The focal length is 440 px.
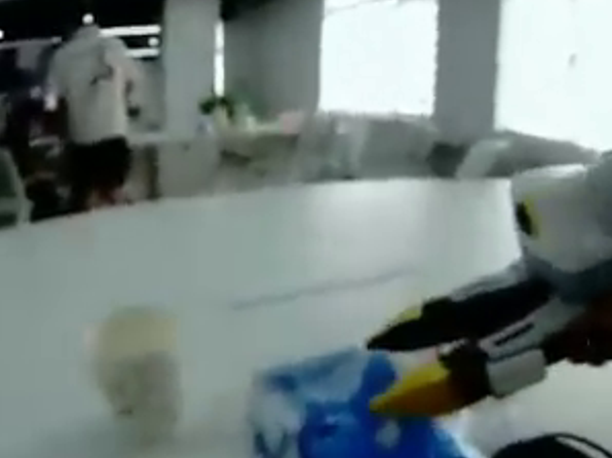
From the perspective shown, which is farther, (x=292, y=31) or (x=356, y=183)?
(x=292, y=31)

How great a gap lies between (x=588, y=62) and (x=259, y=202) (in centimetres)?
226.8

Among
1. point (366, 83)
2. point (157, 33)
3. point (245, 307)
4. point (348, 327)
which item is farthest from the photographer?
point (157, 33)

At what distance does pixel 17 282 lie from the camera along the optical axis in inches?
21.28

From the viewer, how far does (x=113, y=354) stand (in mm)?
266

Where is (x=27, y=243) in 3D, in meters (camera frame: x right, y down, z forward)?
(-0.535, 0.003, 0.722)

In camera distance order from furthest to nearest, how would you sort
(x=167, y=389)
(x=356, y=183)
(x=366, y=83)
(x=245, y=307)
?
(x=366, y=83), (x=356, y=183), (x=245, y=307), (x=167, y=389)

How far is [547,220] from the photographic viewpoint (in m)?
0.205

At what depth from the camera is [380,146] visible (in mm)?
2480

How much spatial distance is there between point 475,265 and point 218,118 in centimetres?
293.1

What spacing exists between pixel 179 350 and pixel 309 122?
2.449m

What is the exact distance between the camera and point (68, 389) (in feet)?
1.043

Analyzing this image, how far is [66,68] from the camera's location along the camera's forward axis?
6.957 ft

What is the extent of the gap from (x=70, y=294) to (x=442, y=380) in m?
0.482

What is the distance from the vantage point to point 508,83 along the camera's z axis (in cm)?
259.8

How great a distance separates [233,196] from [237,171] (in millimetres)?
2377

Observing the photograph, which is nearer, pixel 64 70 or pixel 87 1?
pixel 64 70

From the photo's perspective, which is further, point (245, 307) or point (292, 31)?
point (292, 31)

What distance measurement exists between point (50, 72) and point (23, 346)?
2.378 meters

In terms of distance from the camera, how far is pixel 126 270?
0.579 metres

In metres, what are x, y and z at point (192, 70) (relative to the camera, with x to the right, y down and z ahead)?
(-1.443, -2.094, 5.281)

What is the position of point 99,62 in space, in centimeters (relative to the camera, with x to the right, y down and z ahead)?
(-116.1, -100.8, 219.2)

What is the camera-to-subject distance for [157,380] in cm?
24.9
